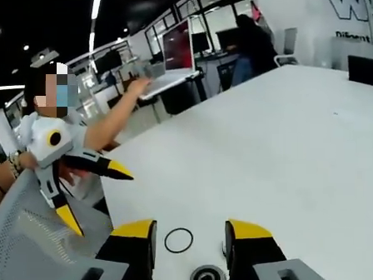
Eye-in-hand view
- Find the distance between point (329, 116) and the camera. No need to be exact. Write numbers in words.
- three hundred sixty-one millimetres
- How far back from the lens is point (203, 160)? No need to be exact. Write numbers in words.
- three hundred eighty millimetres
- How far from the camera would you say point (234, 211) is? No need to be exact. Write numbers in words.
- two hundred forty-nine millimetres
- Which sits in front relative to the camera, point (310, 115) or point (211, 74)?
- point (310, 115)
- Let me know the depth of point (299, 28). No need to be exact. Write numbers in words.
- one thousand five hundred eighty-three millimetres
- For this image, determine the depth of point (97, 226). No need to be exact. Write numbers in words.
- two hundred eighty millimetres
